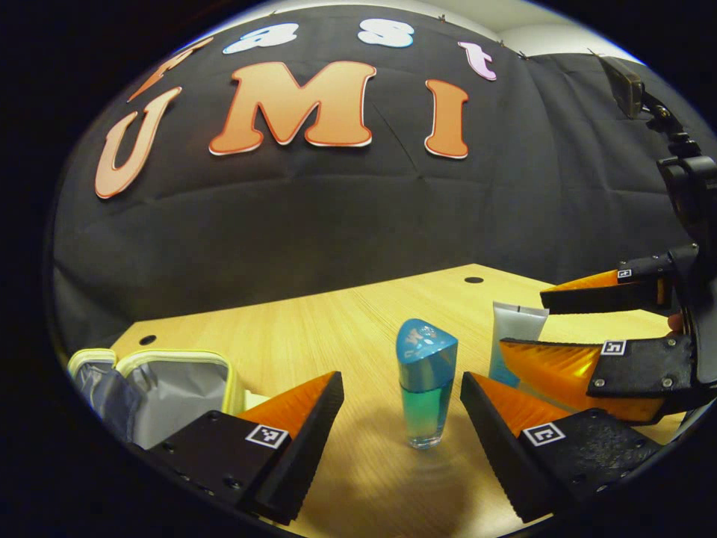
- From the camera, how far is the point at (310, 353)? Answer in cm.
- About 38.4 cm
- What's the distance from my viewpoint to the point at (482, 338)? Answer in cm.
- About 35.5 cm
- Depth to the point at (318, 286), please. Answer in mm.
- About 652 mm
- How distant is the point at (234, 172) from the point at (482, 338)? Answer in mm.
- About 638 mm
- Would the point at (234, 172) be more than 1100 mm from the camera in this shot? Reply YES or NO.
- NO
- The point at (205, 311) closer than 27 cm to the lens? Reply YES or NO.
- NO
